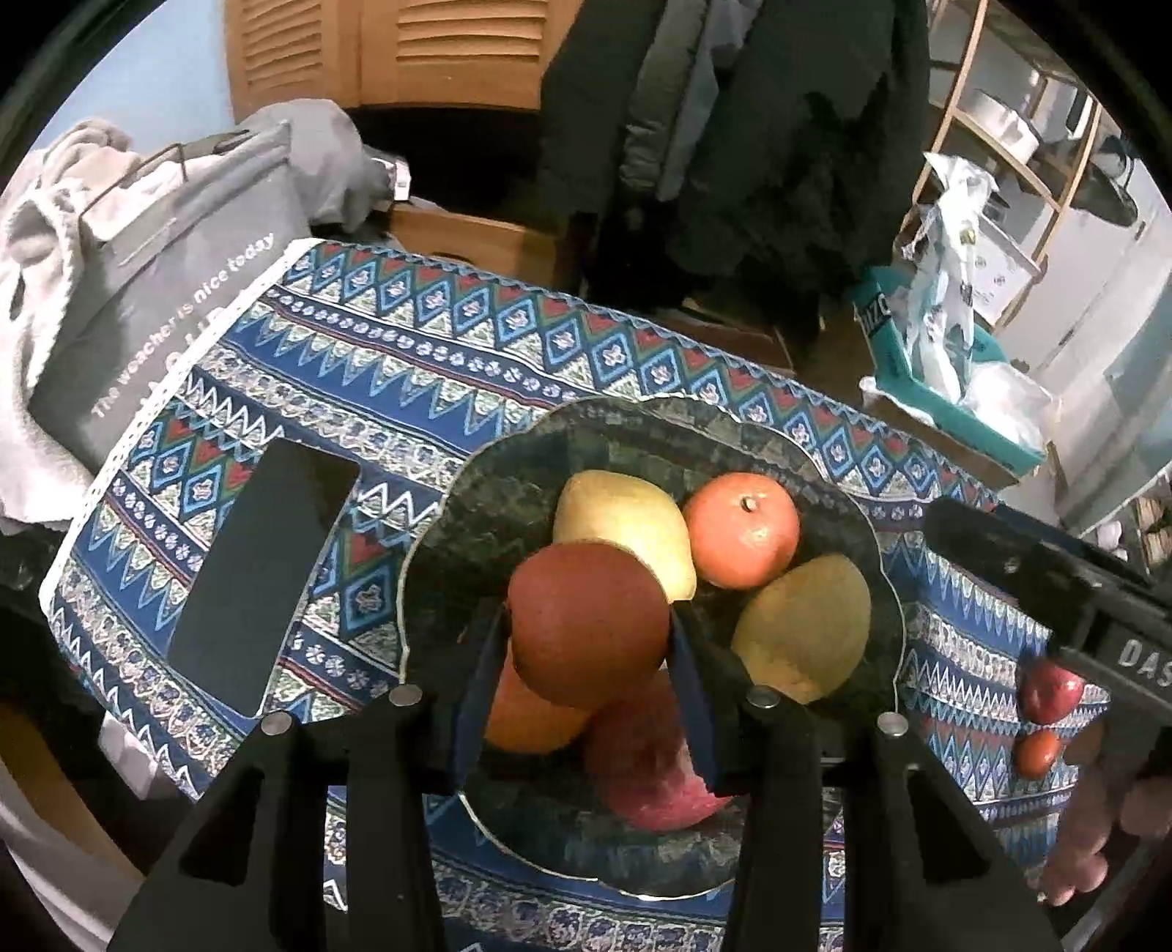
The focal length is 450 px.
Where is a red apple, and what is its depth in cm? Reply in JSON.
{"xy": [649, 770], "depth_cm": 13.9}
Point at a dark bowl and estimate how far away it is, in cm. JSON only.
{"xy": [455, 528], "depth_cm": 21.0}
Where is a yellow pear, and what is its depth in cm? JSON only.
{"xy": [623, 524], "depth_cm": 19.4}
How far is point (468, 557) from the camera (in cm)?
22.0
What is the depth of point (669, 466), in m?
0.274
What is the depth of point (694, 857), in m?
0.163
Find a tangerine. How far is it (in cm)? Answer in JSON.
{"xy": [742, 529], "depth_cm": 20.7}
